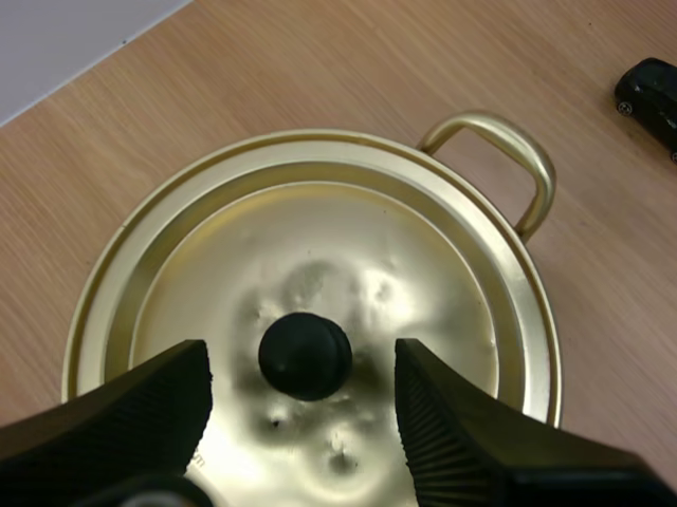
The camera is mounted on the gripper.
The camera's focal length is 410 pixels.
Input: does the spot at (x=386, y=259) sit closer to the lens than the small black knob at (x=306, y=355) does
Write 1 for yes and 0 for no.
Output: 0
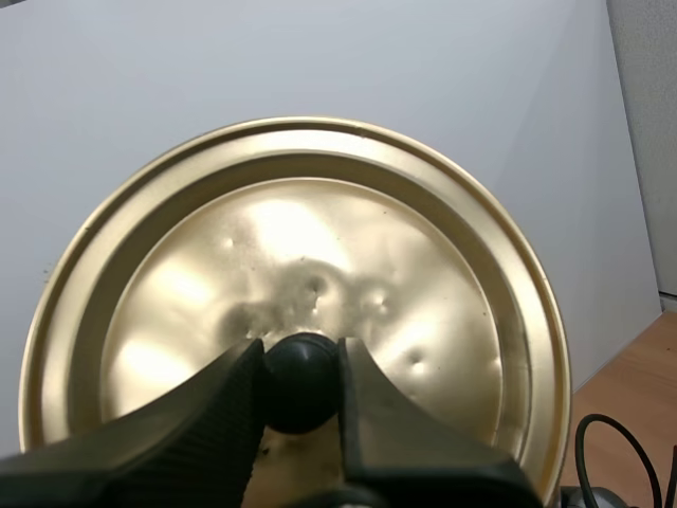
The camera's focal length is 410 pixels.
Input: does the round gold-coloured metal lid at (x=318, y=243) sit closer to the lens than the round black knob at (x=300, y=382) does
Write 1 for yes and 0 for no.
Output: 0
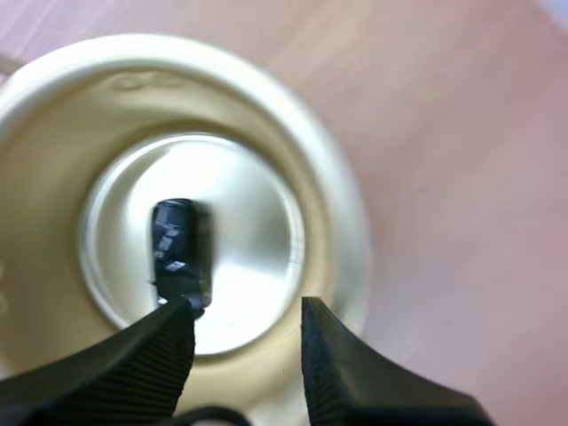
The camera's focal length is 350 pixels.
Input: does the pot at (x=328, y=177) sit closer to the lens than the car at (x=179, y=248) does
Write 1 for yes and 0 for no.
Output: 1
